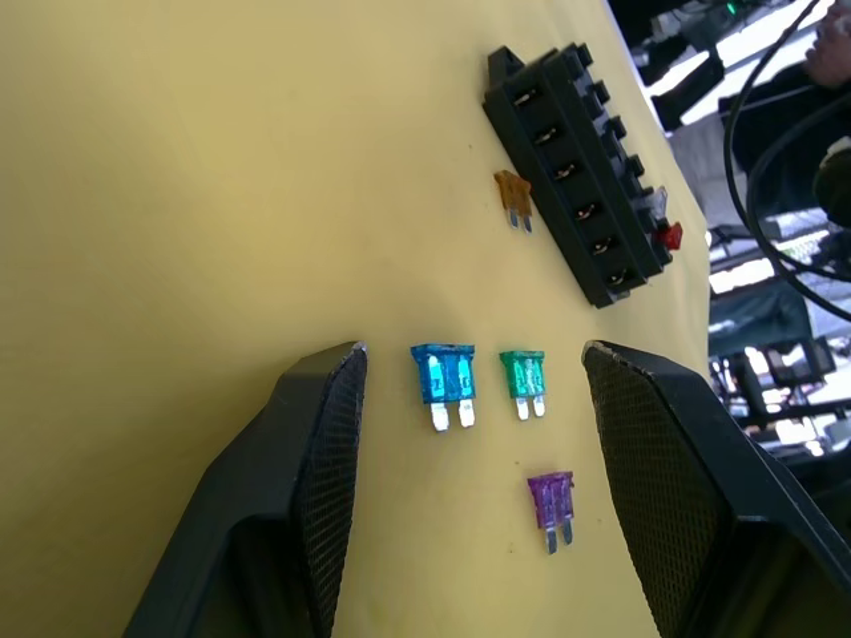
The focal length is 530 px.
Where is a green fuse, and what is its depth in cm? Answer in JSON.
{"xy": [523, 378], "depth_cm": 13.8}
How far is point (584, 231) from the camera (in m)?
0.20
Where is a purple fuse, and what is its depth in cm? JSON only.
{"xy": [551, 500], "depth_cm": 13.0}
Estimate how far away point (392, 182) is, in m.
0.12
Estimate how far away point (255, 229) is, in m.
0.09
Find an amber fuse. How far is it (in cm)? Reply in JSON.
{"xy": [512, 197], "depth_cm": 17.4}
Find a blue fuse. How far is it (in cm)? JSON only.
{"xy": [443, 378], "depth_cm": 11.3}
